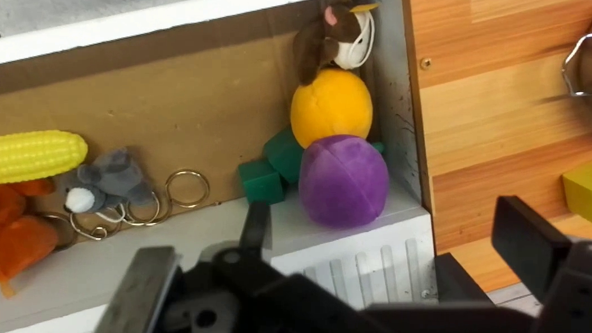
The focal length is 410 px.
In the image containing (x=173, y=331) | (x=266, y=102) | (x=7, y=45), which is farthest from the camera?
(x=266, y=102)

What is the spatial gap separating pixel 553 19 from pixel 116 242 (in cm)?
35.4

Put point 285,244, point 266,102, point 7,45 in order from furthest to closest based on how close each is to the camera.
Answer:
point 266,102 > point 285,244 > point 7,45

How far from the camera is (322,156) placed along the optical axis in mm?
274

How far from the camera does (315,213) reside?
28.7cm

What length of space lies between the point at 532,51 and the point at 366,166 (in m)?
0.130

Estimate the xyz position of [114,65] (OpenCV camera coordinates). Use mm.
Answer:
(-135, -75, 316)

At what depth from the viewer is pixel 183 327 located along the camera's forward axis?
9.9 centimetres

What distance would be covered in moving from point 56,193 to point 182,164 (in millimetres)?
97

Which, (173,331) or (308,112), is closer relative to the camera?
(173,331)

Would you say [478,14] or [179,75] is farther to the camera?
[179,75]

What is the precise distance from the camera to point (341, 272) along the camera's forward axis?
28.9 centimetres

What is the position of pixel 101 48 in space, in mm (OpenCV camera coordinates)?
(-141, -86, 310)

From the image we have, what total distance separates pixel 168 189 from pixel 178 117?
64mm

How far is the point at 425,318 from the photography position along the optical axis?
0.291ft

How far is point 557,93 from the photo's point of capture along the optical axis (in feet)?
0.887

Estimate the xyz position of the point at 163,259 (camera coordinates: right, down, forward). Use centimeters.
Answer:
(-3.5, 2.5, 11.0)

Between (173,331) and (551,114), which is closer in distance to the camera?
(173,331)

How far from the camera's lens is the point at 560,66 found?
0.263 m

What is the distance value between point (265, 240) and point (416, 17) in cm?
18.2

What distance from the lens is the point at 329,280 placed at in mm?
289

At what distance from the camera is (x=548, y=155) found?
0.286 m

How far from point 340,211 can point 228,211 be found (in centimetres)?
11.5
